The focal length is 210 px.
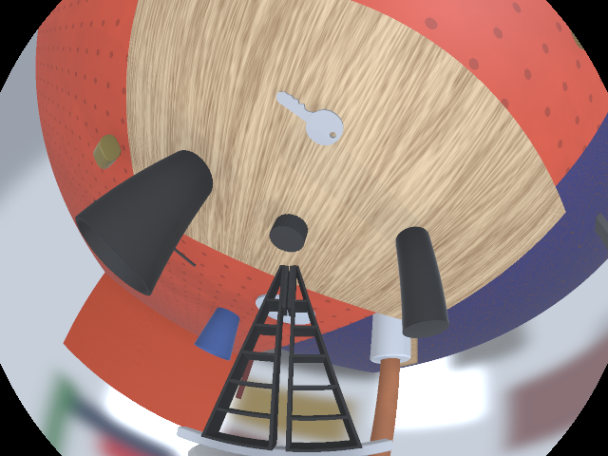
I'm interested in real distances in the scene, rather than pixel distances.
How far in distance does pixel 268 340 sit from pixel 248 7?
22.36 inches

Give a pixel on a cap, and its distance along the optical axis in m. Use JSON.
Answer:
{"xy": [289, 233], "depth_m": 0.160}

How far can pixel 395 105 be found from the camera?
95 mm

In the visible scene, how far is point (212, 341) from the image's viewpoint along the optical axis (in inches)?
12.06

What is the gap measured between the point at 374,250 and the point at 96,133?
0.35 meters

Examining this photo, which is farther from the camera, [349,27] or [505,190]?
[505,190]

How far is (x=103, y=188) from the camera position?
21.0 centimetres

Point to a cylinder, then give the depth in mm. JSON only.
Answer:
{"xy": [420, 285], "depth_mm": 110}

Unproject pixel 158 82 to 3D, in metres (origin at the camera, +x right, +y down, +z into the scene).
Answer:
(-0.113, -0.113, 0.103)

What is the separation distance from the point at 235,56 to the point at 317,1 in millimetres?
59

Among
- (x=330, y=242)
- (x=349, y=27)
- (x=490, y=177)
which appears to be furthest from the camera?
(x=330, y=242)

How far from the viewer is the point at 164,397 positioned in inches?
20.30

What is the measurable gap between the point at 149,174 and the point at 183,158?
3.4 cm

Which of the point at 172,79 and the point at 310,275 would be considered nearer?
the point at 172,79

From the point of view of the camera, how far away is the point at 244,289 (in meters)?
0.28

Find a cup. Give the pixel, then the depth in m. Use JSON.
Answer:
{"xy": [146, 218], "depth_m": 0.093}

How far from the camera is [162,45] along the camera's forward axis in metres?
0.08

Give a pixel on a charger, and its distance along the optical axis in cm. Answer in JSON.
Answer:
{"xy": [106, 151], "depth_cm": 13.6}

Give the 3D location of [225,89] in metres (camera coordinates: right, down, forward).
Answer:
(-0.051, -0.090, 0.107)

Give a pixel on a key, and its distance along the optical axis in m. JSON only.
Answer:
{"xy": [314, 121], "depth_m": 0.110}

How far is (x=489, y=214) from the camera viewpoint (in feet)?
0.39

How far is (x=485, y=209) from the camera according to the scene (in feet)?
0.39
